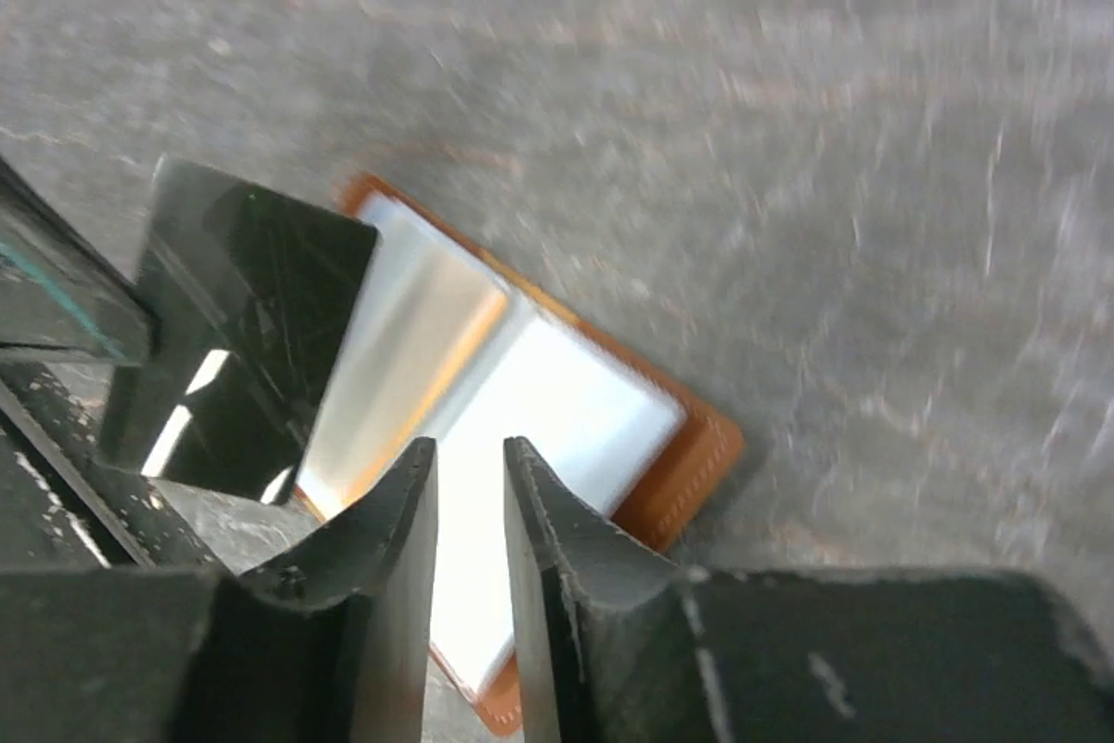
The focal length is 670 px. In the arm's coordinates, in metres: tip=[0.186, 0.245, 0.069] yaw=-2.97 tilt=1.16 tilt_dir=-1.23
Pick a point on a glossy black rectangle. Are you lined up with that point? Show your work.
Glossy black rectangle: at (242, 349)
Spot straight below the gripper: (543, 473)
Gap right in the picture ≈ -0.062 m
Gap up in the picture ≈ 0.029 m
Picture right, in the arm's axes = (cos(yaw), sin(yaw)) = (cos(-2.97), sin(-2.97)) = (-0.985, -0.171)
Picture up, in the arm's axes = (-sin(yaw), cos(yaw)) = (0.171, -0.985)
Move = gap right · picture right + gap up · picture up = -0.062 · (-0.985, -0.171) + 0.029 · (0.171, -0.985) = (0.066, -0.018) m
New position = tip + move = (0.186, 0.245) + (0.066, -0.018) = (0.252, 0.227) m
Distance to move = √(0.066² + (-0.018)²) = 0.068 m
Lined up (within 0.02 m)? 0.068 ≥ 0.02, so no
